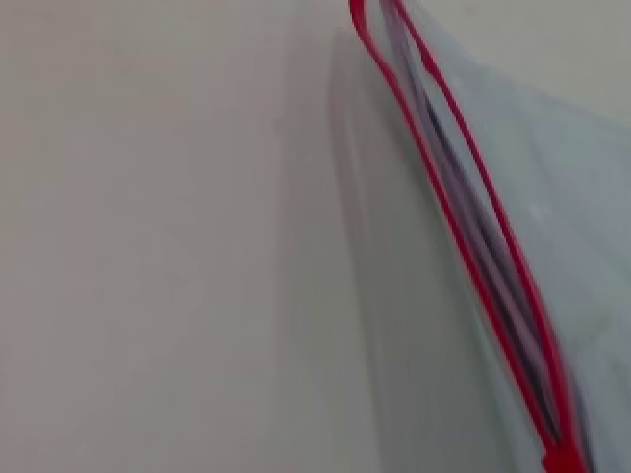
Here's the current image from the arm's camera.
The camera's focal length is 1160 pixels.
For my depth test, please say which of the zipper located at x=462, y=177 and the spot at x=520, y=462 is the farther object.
The zipper located at x=462, y=177.
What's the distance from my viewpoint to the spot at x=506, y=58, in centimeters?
Around 42.1 cm.
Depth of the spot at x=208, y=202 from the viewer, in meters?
Around 0.333 m.
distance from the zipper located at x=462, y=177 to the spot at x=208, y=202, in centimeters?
Around 8.4 cm.
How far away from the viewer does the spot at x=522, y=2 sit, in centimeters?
Around 44.6 cm.
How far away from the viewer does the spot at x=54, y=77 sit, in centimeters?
Around 34.3 cm.
